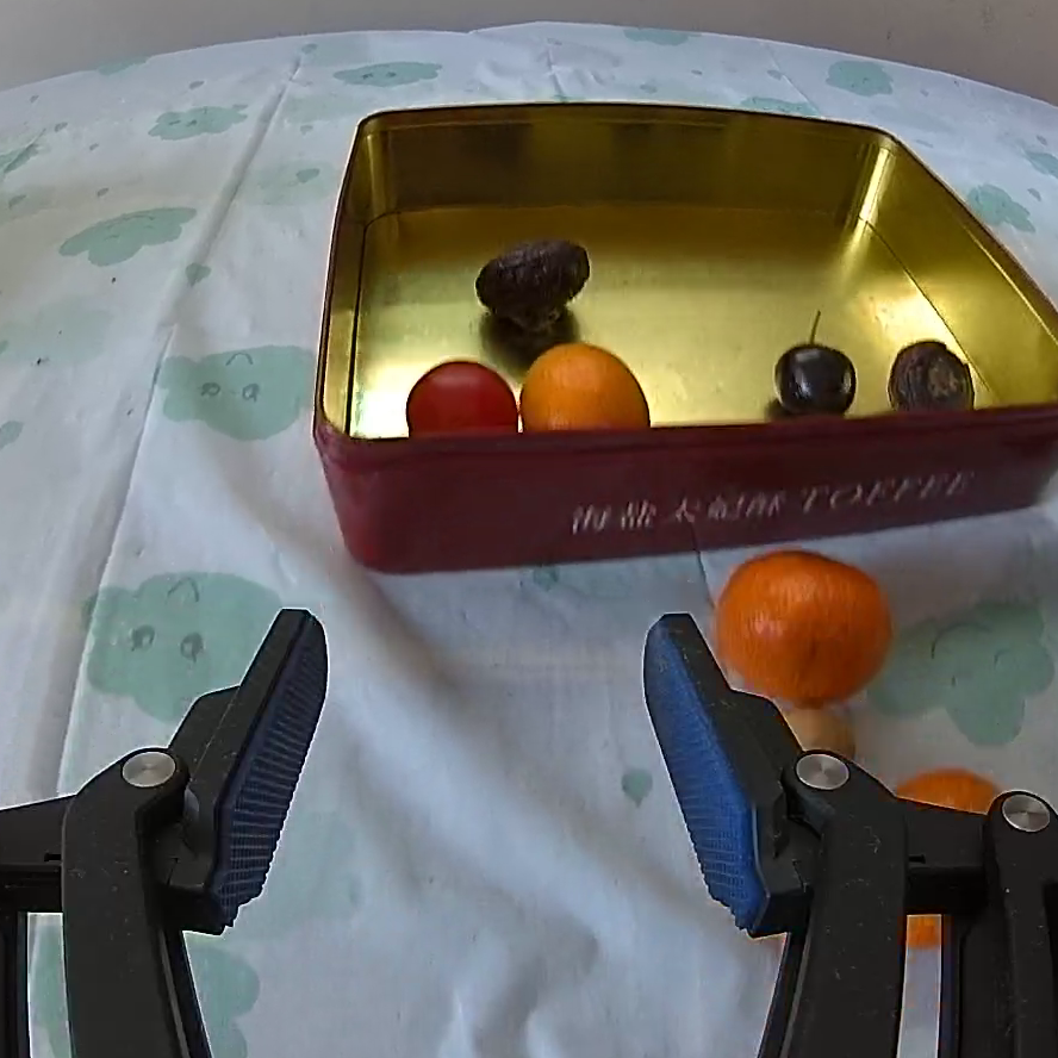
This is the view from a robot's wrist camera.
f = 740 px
After a horizontal flip of the image, would the tomato at pixel (461, 399) sit on the right side of the cherry at pixel (815, 381)?
Yes
Which direction, as seen by the camera, would carry the tangerine at pixel (803, 626) toward the tomato at pixel (461, 399) rather than away from it: left or right?
Left
Would sliding the cherry at pixel (815, 381) a little rightward in the image bring it nearer to the dark wrinkled fruit at pixel (533, 280)?
No
Under the convention that brightness falls off with distance from the lens in a depth image, which object shows up more brightly, the tangerine at pixel (803, 626) or the cherry at pixel (815, 381)?
The tangerine
Moving the tangerine at pixel (803, 626) only sideways to close the gap with the dark wrinkled fruit at pixel (533, 280), does it go left or right?
Left
